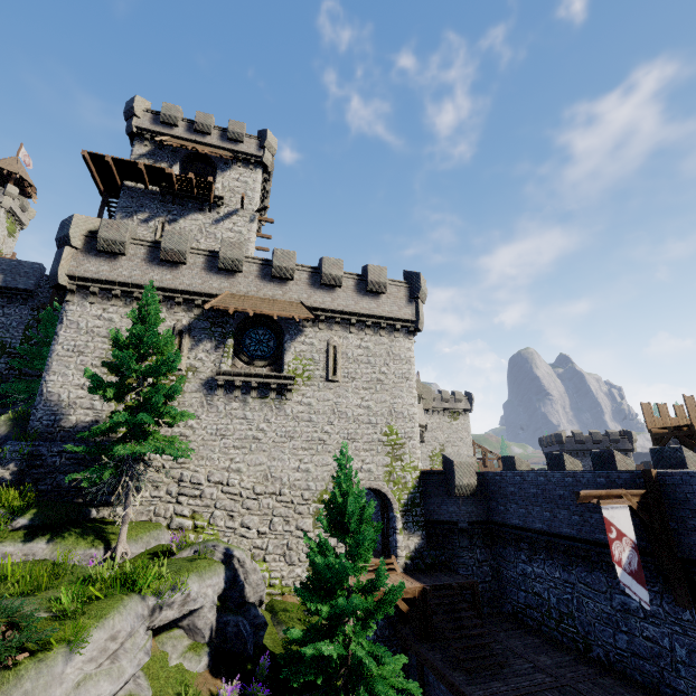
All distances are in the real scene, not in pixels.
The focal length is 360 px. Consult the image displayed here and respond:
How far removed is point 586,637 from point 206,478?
17474 mm

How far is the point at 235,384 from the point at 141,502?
21.7 ft

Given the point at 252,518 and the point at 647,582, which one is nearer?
the point at 647,582

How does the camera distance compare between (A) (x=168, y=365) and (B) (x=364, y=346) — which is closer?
(A) (x=168, y=365)

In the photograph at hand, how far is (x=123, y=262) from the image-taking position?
19.1 meters

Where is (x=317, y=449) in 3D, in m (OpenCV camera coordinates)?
(-1.69, 5.52, 19.48)

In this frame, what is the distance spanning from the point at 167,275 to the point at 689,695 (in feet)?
87.5

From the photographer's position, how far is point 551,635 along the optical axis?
1595 cm

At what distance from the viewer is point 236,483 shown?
17.4 metres

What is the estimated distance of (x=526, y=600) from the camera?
1741 cm

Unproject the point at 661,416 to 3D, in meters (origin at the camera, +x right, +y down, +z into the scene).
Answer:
(26.17, 5.75, 29.89)

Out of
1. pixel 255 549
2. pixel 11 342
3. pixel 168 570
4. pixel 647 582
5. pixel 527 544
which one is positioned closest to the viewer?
pixel 168 570

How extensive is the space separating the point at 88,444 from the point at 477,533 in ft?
66.2

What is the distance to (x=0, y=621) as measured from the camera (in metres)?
7.13

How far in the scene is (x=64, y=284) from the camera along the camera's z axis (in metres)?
17.9

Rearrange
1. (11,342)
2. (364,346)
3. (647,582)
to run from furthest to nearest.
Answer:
(11,342) > (364,346) > (647,582)

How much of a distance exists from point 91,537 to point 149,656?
612 cm

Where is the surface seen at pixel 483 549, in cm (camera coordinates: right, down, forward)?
(746, 1110, 1967)

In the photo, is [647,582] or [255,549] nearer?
[647,582]

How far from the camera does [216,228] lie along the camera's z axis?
27.7 m

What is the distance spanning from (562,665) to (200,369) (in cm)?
2006

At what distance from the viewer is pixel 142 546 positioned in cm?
1387

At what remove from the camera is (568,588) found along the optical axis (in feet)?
50.4
